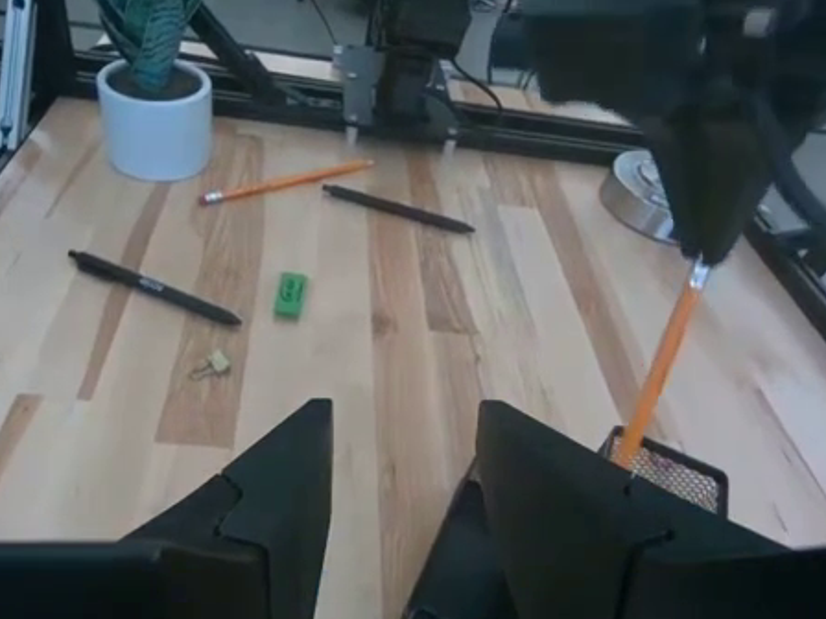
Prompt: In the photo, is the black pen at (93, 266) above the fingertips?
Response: Yes.

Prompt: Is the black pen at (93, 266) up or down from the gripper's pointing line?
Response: Down.

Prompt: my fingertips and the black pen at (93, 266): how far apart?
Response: Approximately 39.2 centimeters.

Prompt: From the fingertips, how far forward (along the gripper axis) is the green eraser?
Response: Approximately 34.6 centimeters.

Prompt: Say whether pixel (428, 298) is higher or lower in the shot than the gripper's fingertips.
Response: Higher.

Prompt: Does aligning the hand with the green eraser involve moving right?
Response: No

